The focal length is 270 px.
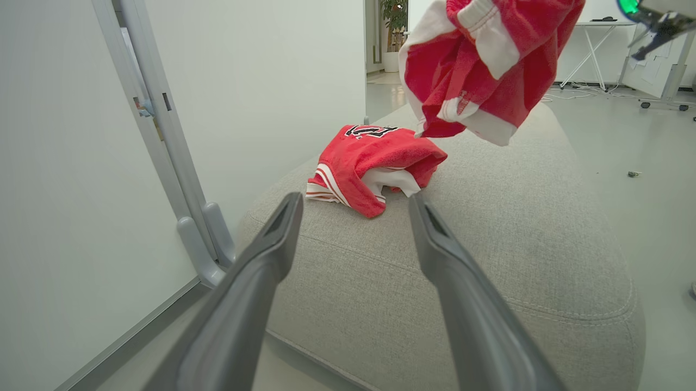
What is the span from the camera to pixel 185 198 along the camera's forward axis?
589 mm

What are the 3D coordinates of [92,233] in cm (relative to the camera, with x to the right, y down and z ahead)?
(-44.0, 7.8, 43.8)

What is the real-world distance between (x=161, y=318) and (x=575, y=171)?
887 mm

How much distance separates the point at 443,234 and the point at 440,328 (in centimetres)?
23.8

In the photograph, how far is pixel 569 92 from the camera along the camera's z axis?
2795 mm

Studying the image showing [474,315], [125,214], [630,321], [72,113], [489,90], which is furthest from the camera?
[125,214]

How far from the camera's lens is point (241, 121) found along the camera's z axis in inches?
26.85

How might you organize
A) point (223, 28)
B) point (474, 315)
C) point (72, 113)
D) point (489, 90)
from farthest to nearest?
point (223, 28) → point (72, 113) → point (489, 90) → point (474, 315)

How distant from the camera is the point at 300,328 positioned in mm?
396

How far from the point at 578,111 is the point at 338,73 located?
221.0 centimetres

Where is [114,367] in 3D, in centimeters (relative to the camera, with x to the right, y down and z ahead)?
(-47.8, 36.8, 51.1)

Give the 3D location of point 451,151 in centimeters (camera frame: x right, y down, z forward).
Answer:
(18.8, -6.6, 48.7)

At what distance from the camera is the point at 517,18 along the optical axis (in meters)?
0.162

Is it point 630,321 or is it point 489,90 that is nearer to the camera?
point 489,90

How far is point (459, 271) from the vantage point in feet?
0.235

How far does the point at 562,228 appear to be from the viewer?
0.986 ft

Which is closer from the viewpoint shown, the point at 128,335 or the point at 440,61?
the point at 440,61

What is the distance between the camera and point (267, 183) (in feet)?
2.634

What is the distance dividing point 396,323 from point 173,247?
1.701 feet

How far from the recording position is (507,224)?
315mm

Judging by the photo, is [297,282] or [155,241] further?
[155,241]

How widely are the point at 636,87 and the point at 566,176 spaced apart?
343.2 cm

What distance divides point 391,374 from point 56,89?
621 mm
